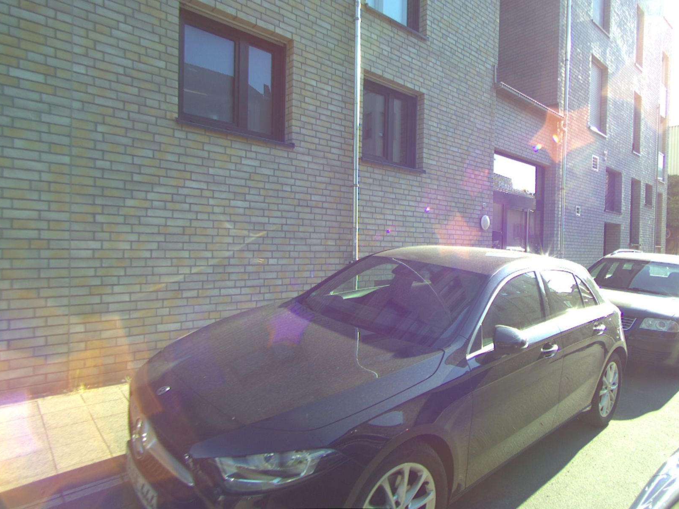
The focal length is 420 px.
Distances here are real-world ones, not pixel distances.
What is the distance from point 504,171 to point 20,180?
495 inches

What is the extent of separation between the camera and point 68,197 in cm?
374

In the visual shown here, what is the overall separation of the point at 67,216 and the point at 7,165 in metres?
0.57

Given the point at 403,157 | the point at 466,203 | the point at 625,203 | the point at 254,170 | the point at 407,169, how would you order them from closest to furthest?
the point at 254,170 → the point at 407,169 → the point at 403,157 → the point at 466,203 → the point at 625,203

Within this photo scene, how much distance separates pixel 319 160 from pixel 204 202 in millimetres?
1677

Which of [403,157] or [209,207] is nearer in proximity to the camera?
[209,207]

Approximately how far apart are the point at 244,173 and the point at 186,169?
2.21ft

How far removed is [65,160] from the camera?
372 cm

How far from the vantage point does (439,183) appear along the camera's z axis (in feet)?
23.6

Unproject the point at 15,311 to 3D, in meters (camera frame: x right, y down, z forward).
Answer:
(-2.69, 0.46, 3.53)

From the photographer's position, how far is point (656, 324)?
5014 mm

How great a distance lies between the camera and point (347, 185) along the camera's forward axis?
586 cm

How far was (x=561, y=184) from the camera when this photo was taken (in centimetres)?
1040

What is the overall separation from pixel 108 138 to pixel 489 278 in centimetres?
355

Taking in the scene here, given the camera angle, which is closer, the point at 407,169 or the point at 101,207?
the point at 101,207

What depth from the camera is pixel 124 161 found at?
401 cm

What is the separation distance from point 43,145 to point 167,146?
1.03 metres

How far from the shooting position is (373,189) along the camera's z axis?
243 inches

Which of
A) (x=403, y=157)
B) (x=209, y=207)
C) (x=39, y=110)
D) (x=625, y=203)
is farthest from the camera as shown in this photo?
(x=625, y=203)

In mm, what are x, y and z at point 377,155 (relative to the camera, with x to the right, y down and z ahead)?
(591, -1491, 6530)

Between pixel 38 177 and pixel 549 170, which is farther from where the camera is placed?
pixel 549 170

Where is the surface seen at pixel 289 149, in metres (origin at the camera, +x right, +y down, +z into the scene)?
(-0.61, -1.25, 5.20)

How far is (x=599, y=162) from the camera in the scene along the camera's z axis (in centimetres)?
1209
